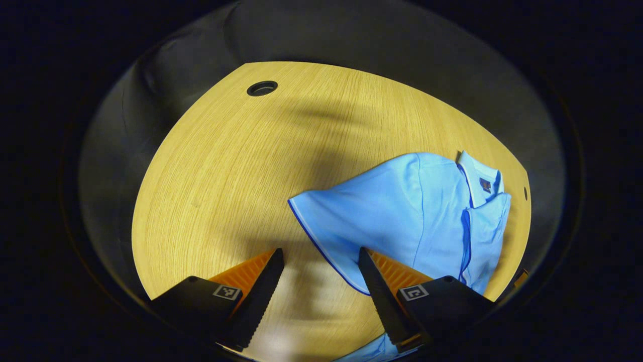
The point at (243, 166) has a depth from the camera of 174 mm.
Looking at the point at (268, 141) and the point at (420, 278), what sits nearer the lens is the point at (420, 278).
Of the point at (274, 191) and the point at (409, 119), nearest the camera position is the point at (274, 191).
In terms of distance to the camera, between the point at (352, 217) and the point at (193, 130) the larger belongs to the point at (193, 130).
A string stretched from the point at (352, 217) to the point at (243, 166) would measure 140 mm.
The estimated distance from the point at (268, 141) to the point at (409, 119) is 226 mm.
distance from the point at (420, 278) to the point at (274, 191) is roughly 163 mm
